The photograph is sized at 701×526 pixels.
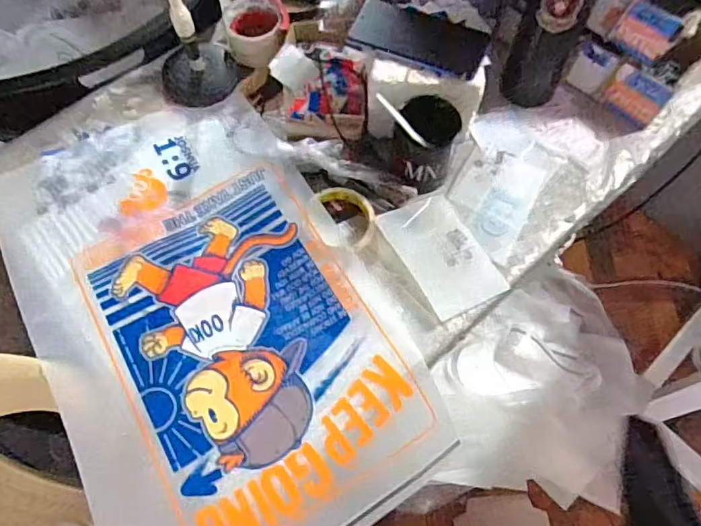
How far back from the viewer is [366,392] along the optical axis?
0.583 m

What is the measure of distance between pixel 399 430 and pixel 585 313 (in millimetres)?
528

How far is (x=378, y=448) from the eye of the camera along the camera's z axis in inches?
22.23

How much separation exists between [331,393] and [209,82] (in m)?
0.481

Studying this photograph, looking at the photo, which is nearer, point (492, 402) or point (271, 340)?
point (271, 340)

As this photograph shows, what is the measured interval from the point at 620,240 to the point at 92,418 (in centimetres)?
147.3

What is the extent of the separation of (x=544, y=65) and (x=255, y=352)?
21.48 inches

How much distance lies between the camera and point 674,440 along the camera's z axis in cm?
111.6

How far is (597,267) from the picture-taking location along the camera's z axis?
1.563 m

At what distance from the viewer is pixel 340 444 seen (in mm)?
557

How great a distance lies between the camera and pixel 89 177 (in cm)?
70.3

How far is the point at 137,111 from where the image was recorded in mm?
759

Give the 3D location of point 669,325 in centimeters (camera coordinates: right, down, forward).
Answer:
(89.7, 17.5, 149.5)

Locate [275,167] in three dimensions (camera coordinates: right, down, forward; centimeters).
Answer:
(-9.9, -12.6, 69.7)

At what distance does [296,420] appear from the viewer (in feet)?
1.873

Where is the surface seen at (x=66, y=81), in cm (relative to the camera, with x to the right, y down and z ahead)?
(-40.4, -25.9, 75.7)

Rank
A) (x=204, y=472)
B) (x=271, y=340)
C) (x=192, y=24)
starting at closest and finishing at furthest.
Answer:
(x=204, y=472) → (x=271, y=340) → (x=192, y=24)

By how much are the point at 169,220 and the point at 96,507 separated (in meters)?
0.337

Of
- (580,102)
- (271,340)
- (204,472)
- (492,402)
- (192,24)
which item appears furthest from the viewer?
(492,402)

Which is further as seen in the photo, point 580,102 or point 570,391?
point 570,391

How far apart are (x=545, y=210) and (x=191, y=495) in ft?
1.762

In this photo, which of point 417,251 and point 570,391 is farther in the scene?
point 570,391

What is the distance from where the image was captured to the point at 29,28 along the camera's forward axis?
108.2 centimetres
